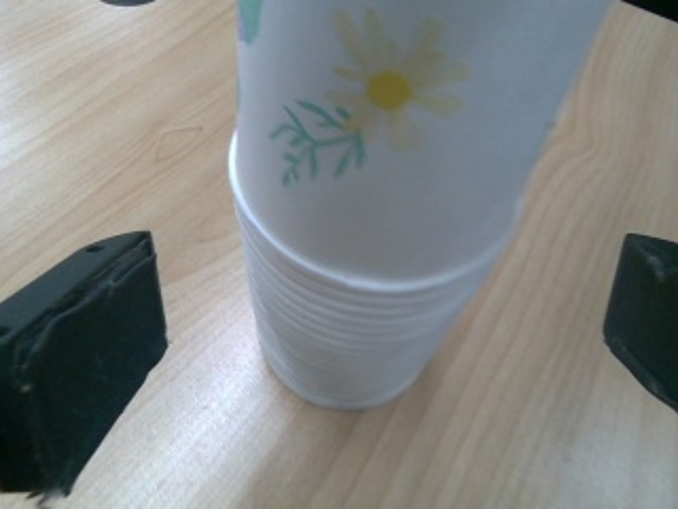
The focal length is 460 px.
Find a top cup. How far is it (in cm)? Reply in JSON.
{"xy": [403, 92], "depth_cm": 6.3}
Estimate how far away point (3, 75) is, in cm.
25.0
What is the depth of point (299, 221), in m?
0.089
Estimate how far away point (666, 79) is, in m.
0.325
